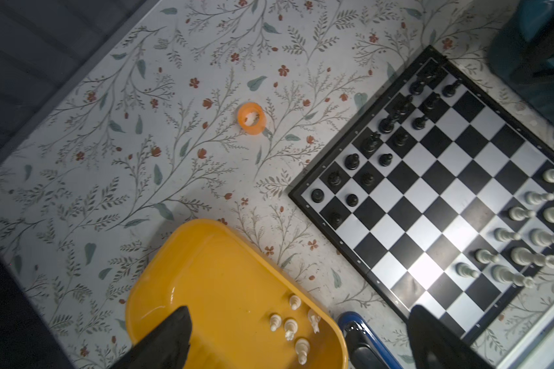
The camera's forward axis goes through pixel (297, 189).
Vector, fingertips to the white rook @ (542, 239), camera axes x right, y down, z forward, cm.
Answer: (29.3, 0.2, 17.0)
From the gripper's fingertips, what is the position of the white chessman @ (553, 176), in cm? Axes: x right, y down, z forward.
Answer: (31.4, -6.9, 17.8)
